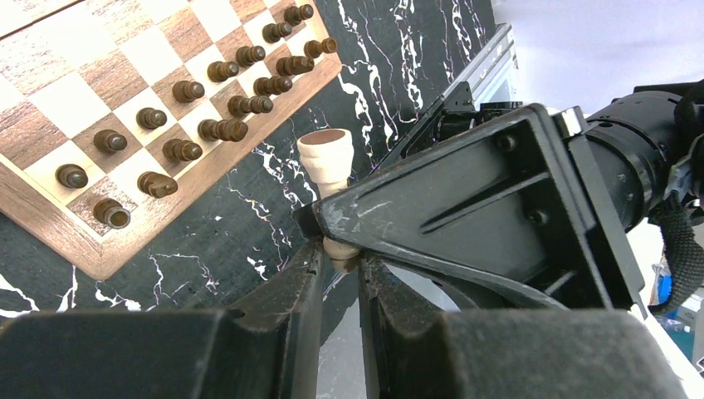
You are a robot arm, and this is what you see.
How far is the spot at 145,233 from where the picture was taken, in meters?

Approx. 0.263 m

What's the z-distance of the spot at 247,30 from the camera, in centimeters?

Approx. 29.4 cm

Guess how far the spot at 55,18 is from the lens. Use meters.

Approx. 0.210 m

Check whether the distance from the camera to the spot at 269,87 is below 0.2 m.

No

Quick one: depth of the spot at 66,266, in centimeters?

Approx. 25.2 cm

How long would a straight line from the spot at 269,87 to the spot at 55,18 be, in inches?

Approx. 5.4 in

